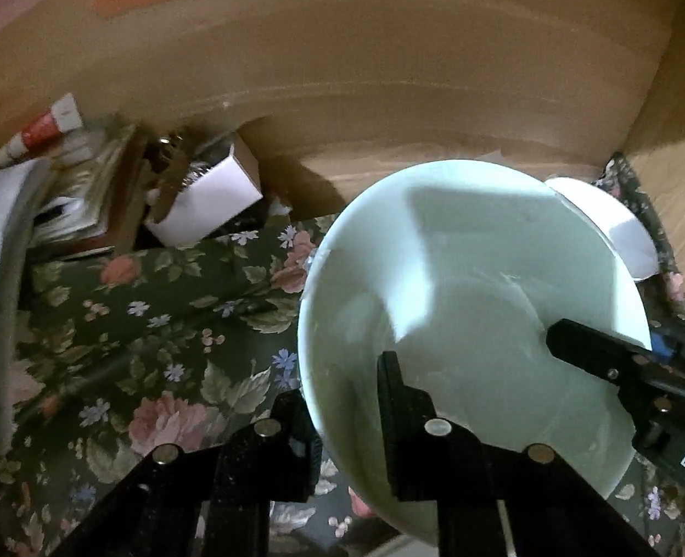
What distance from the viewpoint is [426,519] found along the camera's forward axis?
8.0 centimetres

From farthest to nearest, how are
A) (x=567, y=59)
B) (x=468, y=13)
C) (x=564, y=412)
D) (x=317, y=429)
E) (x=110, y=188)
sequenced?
(x=567, y=59) → (x=468, y=13) → (x=110, y=188) → (x=564, y=412) → (x=317, y=429)

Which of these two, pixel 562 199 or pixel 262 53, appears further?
pixel 262 53

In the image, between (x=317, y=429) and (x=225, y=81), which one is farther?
(x=225, y=81)

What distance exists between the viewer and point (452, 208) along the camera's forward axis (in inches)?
5.43

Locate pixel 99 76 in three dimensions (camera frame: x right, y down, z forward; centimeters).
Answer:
(-16.7, -13.6, 15.2)

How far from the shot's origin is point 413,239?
0.14m

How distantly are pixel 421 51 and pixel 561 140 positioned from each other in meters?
0.20

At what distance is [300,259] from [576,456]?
199 mm

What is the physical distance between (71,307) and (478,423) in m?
0.20

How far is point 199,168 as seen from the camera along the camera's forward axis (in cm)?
17.5

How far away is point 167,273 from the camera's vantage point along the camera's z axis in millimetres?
163

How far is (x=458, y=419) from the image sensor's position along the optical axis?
0.410ft

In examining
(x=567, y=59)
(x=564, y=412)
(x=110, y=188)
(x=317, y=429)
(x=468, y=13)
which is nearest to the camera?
(x=317, y=429)

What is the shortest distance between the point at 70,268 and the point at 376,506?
0.547 feet

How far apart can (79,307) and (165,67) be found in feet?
0.52

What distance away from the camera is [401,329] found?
0.460 feet

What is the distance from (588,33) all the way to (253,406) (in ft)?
1.33

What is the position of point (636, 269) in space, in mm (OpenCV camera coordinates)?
(290, -8, 238)

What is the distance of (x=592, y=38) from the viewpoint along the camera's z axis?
0.18m

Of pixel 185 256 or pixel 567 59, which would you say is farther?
pixel 567 59

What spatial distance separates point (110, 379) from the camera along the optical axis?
7.62 inches

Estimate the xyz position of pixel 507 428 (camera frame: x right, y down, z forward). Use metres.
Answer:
(0.070, 0.065, 0.122)
